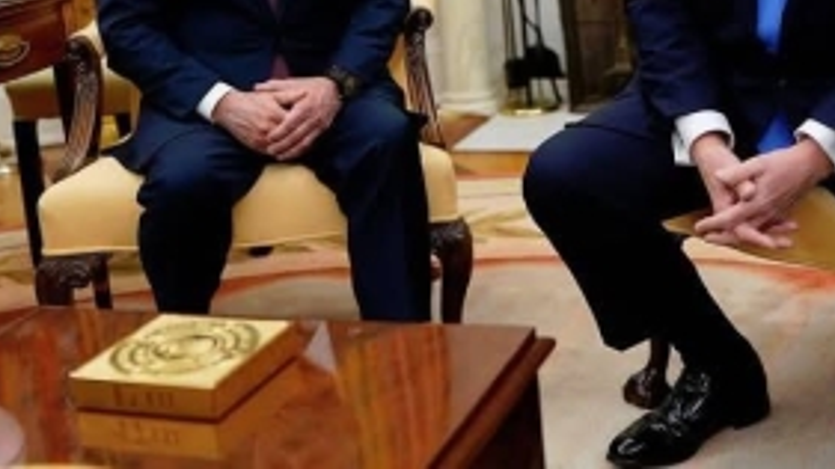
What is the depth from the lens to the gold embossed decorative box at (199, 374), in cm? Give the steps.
Edges: (70, 395), (301, 334)
Actual span across the line of sight ≈ 26.8 cm
Span in pixels = √((301 − 70)² + (395 − 334)²) = 239 px
Focal length ≈ 1620 px
Depth = focal length × actual span / span in pixels = 1620 × 26.8 / 239 = 181.7 cm
